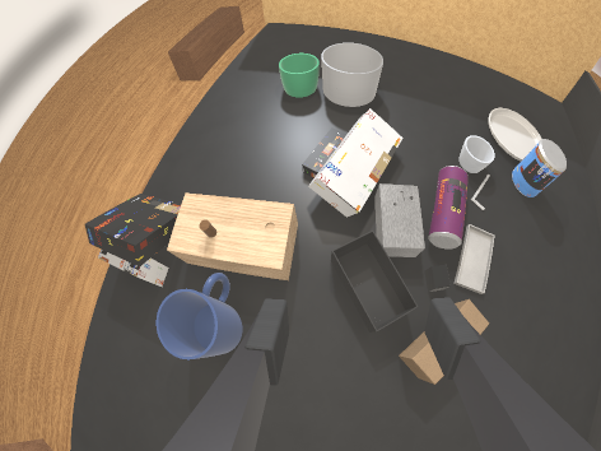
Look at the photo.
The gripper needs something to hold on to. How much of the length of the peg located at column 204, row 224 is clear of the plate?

1.1 inches

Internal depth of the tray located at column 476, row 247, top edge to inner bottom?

0.3 inches

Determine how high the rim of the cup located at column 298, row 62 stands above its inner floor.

2.6 inches

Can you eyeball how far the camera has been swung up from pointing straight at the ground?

23 degrees

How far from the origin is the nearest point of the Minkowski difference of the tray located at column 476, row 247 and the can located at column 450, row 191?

0.8 inches

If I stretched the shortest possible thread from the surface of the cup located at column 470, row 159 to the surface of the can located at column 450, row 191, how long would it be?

1.5 inches

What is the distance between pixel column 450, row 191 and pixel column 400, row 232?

4.4 inches

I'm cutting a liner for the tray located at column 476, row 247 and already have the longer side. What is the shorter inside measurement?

2.0 inches

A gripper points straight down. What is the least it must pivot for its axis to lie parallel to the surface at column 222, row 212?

90 degrees

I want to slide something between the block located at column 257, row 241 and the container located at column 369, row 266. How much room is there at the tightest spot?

2.3 inches

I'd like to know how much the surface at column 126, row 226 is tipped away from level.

41 degrees

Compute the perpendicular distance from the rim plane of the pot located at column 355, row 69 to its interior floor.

3.4 inches

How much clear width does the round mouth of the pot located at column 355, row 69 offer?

4.7 inches

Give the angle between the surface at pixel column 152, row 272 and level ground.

90 degrees

